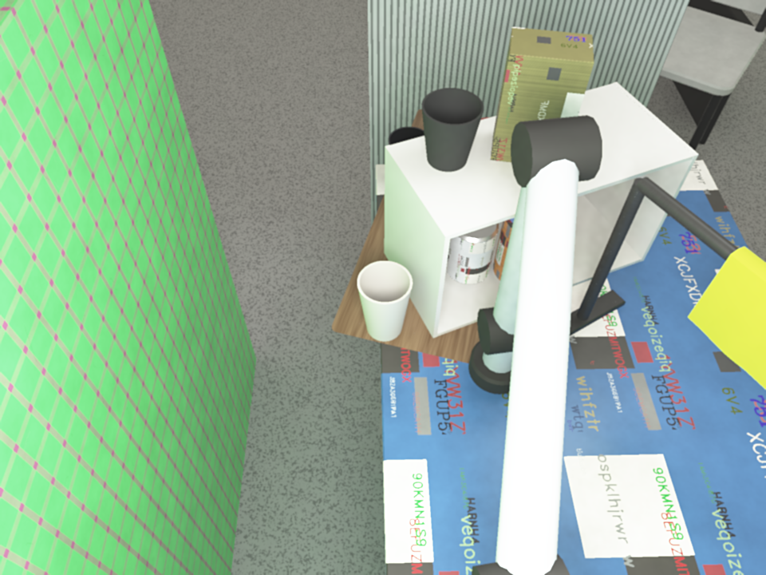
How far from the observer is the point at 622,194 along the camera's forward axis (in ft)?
3.432

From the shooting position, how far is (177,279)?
1.074m

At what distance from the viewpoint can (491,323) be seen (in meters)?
0.805

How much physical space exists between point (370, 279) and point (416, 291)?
0.273 feet

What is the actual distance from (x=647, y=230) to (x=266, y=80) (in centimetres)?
202.8

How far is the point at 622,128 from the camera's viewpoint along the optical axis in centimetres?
91.3

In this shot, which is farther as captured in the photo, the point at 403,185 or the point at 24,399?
the point at 403,185

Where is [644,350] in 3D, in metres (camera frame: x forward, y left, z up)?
(0.949, -0.402, -0.096)

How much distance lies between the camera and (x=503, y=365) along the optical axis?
0.867 metres

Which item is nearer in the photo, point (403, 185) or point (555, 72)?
point (555, 72)

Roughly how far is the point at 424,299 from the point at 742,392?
48.5cm

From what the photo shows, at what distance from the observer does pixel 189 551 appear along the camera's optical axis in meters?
1.117

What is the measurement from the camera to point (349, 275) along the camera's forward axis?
6.490 feet

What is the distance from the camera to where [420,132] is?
3.781ft

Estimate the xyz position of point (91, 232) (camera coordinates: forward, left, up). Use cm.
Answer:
(74.6, 35.2, 6.6)

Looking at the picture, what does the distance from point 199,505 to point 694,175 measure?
114.6 centimetres

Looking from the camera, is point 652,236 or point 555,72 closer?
point 555,72
